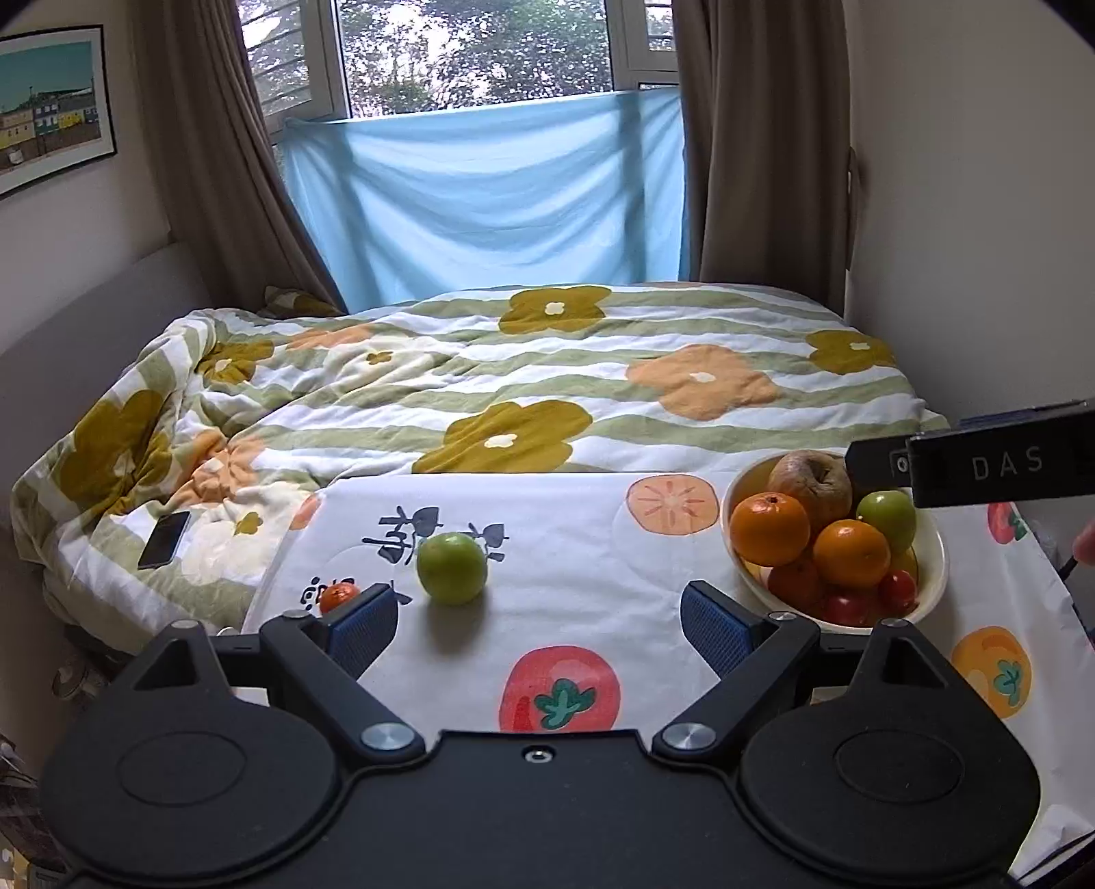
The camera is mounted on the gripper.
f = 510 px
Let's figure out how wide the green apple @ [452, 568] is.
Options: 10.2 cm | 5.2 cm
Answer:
5.2 cm
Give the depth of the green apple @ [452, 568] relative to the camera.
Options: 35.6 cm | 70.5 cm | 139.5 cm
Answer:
35.6 cm
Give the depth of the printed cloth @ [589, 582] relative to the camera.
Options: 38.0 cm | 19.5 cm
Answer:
38.0 cm
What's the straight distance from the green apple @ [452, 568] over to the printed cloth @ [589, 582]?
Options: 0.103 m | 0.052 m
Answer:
0.103 m
